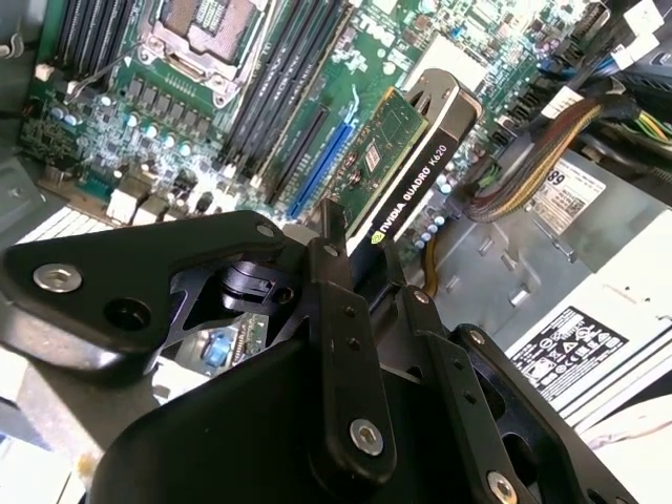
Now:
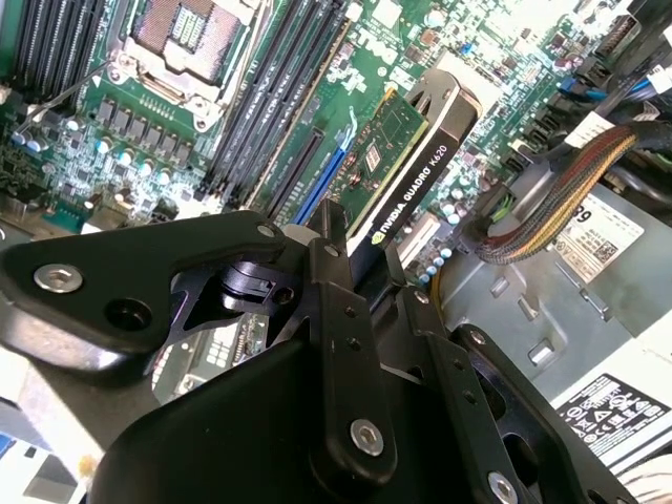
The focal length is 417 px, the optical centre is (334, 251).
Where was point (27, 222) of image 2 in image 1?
[63, 189]
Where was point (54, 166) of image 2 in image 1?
[86, 139]
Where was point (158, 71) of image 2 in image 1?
[182, 52]
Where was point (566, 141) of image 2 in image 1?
[542, 113]
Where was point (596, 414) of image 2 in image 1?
[565, 345]
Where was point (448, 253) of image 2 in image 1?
[442, 221]
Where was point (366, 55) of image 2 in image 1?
[367, 38]
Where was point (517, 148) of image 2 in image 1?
[502, 123]
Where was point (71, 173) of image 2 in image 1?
[102, 146]
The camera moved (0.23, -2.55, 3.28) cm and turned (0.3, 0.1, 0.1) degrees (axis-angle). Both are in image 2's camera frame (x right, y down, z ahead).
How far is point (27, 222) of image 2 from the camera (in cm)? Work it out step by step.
Match in image 1: (63, 189)
Lens distortion: small
Corrected for the turn = (63, 189) rotated by (-0.3, -0.1, -0.1) degrees = (62, 192)
Shift in x = 62 - 27 = 35 px
Pixels from centre = 62 - 334 = -272 px
Depth = (focal length · move right - pixels from centre · move ahead) / shift = (417 · 0.23 - (-272) · 3.28) / 35 = (95.91 - (-892.16)) / 35 = 988.07 / 35 = 28.2 cm
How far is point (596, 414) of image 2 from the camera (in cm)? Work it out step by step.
Match in image 1: (565, 345)
Lens distortion: small
Corrected for the turn = (565, 345) rotated by (-0.3, -0.1, -0.1) degrees = (564, 347)
Shift in y = 347 - 414 = -67 px
Pixels from centre = 347 - 251 = 96 px
Depth = (focal length · move down - pixels from centre · move ahead) / shift = (417 · (-2.55) - 96 · 3.28) / (-67) = (-1063.35 - 314.88) / (-67) = -1378.23 / (-67) = 20.6 cm
